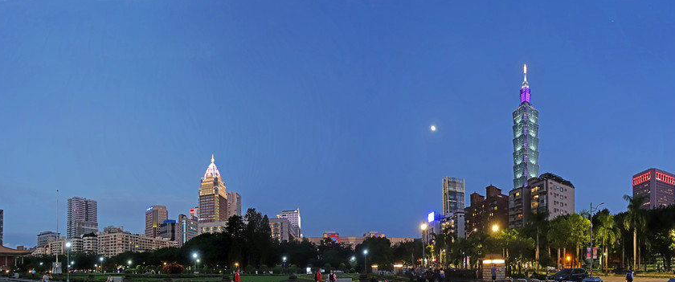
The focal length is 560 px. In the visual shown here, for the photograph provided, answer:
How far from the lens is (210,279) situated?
62472mm

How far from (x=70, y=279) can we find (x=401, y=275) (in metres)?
37.9

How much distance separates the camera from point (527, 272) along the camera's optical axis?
74903 millimetres

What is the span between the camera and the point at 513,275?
57177 millimetres

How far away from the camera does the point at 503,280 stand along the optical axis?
4577 centimetres

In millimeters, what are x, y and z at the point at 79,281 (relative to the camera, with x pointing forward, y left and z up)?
(60838, 27888, -15142)

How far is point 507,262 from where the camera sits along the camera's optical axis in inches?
3028

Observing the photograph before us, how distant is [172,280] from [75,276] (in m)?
27.9

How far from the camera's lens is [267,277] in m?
79.0

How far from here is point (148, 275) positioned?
245 ft

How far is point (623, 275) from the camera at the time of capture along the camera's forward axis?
73.4 meters

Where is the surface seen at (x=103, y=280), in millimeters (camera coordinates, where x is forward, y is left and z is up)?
(57715, 24061, -14282)

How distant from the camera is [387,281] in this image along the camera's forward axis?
42.7m

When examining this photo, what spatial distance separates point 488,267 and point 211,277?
144ft

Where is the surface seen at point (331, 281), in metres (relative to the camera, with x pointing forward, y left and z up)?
(38.48, 0.41, -9.57)
